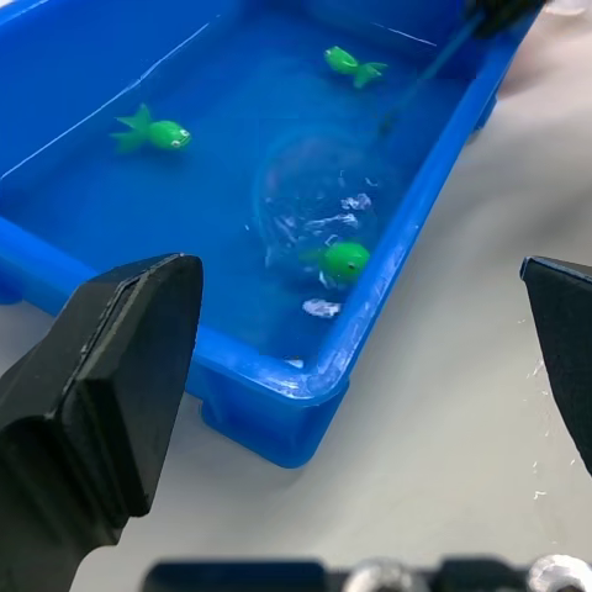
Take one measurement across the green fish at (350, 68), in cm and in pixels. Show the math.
True size ~ 3.6 cm
Opposite edges: (326, 59), (378, 78)
Apparent size = sqrt((378 - 326)**2 + (78 - 59)**2) = 55 px
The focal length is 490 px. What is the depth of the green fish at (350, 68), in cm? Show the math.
Depth = focal length * true size / apparent size = 490 * 3.6 / 55 = 32.1 cm
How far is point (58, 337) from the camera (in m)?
0.062
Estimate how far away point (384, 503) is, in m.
0.198
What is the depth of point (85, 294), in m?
0.069
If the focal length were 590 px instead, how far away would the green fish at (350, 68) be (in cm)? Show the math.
Depth = focal length * true size / apparent size = 590 * 3.6 / 55 = 38.6 cm
